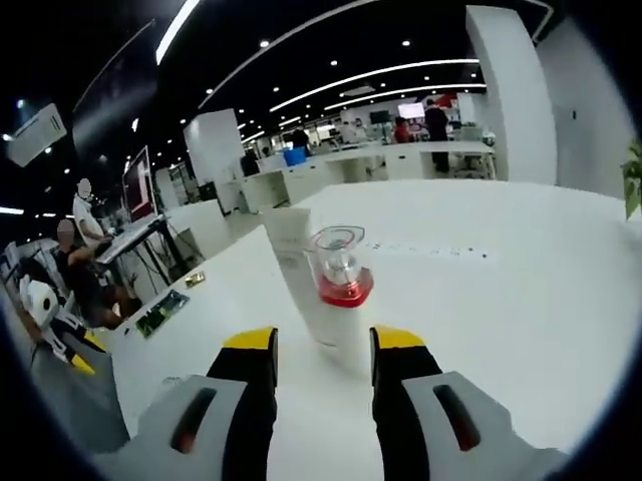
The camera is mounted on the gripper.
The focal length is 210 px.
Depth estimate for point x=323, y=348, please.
Depth: 255mm.
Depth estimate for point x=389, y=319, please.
Depth: 273mm.
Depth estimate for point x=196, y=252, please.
Depth: 1894mm.
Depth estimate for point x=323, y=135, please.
Depth: 5177mm.
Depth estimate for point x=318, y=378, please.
Depth: 213mm.
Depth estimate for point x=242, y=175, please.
Depth: 4006mm.
